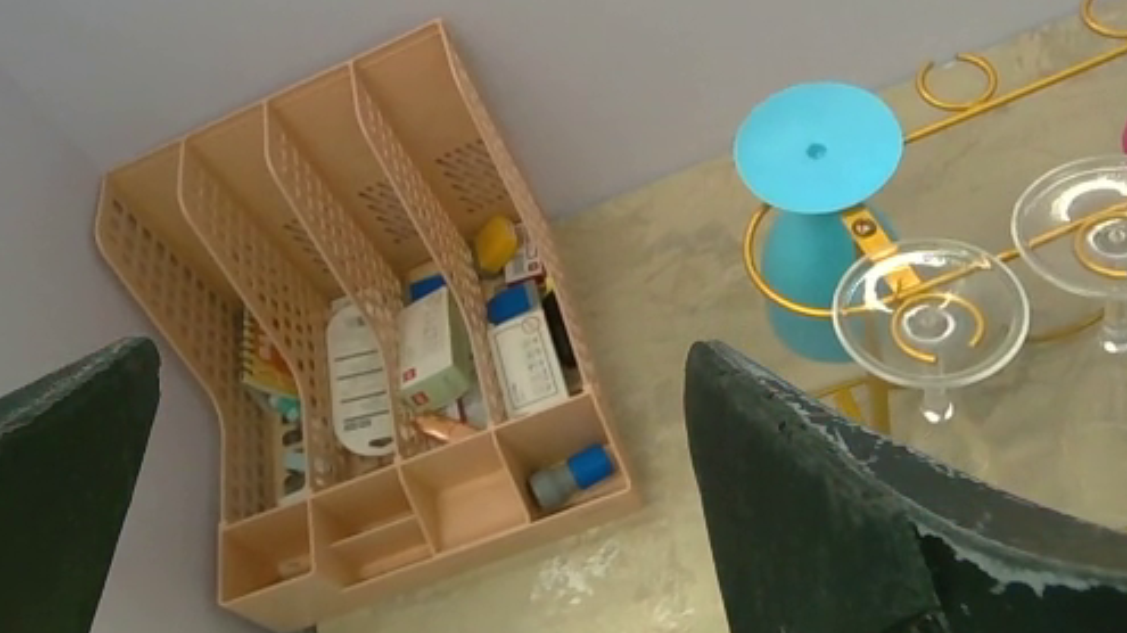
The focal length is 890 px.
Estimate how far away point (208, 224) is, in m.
0.732
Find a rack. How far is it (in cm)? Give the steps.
Location: (301, 203)
Edge pixels: (275, 97), (441, 577)
Size in the image = √((441 − 275)² + (577 − 97)²) = 508 px
Actual size ≈ 41.1 cm
Depth = focal length × actual size / size in the image = 890 × 41.1 / 508 = 72.0 cm
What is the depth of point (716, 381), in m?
0.130
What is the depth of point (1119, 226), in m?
0.340
